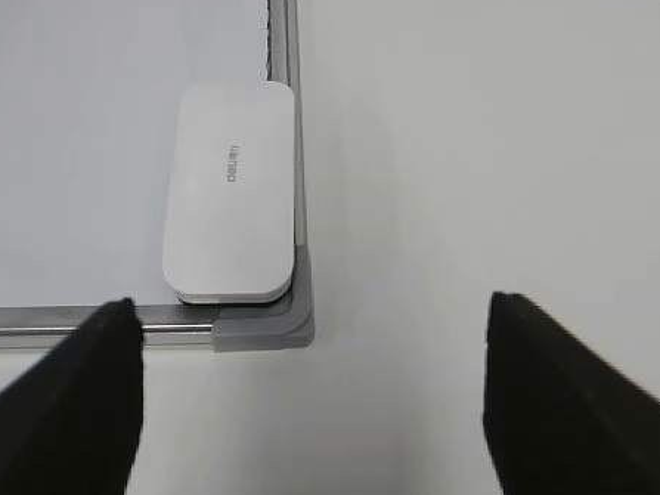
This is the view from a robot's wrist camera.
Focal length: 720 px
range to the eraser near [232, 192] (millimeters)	345
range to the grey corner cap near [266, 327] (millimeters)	328
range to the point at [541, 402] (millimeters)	98
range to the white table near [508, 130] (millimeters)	414
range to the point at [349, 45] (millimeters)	444
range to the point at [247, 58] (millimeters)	427
